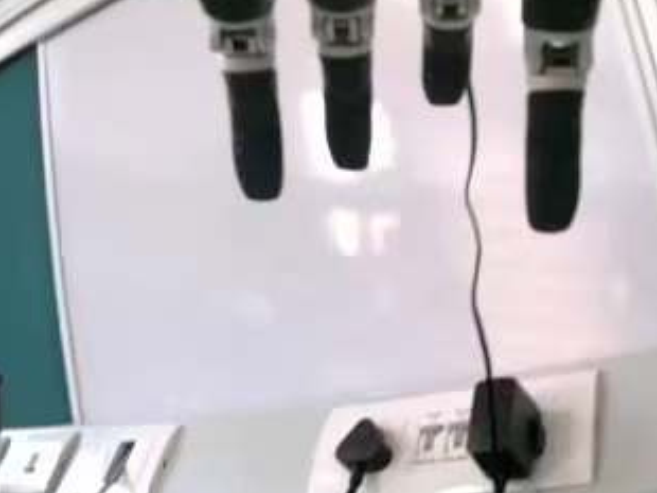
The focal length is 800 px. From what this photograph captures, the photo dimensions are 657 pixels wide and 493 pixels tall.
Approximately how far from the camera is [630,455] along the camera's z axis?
0.463 meters

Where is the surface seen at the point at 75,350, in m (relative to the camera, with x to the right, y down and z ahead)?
(-0.284, 0.120, 0.876)

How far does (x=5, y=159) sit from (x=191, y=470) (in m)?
0.510

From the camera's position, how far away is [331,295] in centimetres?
68.4

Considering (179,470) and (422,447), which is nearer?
(422,447)

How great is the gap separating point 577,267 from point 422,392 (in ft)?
0.529

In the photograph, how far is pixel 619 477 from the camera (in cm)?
45.7

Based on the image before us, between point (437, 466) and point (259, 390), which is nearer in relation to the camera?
point (437, 466)

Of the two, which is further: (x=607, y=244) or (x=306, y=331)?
(x=306, y=331)

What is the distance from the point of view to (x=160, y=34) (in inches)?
31.98

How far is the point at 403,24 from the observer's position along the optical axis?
0.650 metres

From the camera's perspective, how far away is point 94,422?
2.811 feet

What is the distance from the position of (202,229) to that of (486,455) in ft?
1.312

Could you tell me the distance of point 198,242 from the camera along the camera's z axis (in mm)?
772

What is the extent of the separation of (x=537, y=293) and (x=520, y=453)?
0.487 feet

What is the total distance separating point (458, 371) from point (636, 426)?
0.547 feet

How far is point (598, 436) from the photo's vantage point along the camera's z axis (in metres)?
0.485

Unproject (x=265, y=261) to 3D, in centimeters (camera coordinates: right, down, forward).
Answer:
(-5.7, 1.4, 72.6)

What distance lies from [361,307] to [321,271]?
5.1 cm

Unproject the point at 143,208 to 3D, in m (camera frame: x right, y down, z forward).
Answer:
(-0.193, -0.037, 0.817)

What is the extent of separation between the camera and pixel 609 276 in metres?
0.549
